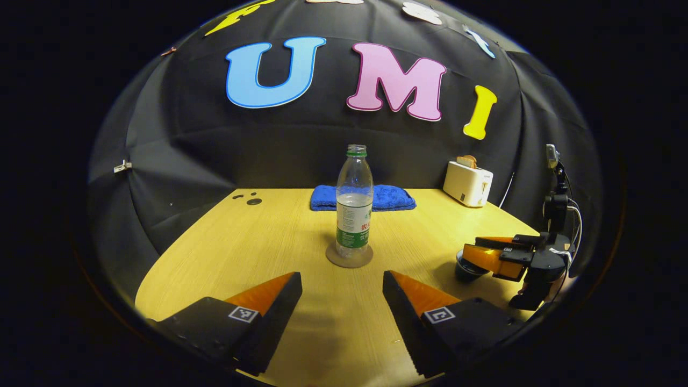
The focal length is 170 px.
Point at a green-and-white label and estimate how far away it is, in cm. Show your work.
Pixel: (352, 215)
Edges: (337, 224), (368, 225)
Span in pixels = sqrt((368 - 337)^2 + (225 - 224)^2) = 31 px
Actual span ≈ 5.2 cm
Distance from the camera = focal length * actual span / span in pixels = 170 * 5.2 / 31 = 28.5 cm
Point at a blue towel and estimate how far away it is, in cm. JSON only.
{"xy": [393, 199], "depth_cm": 54.3}
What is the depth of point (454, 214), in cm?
50.7
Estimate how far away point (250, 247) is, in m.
0.32
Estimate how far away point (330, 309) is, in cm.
20.3
